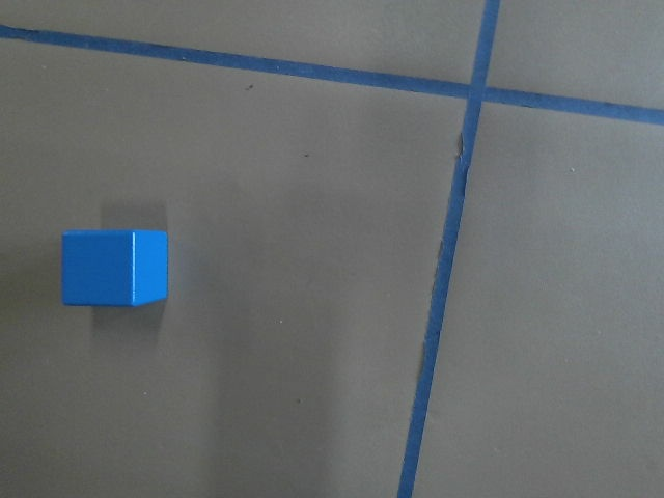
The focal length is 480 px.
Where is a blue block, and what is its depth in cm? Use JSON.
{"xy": [111, 267], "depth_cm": 30.8}
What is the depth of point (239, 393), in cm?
35.3
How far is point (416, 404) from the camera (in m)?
0.340
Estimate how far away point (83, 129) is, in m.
0.361
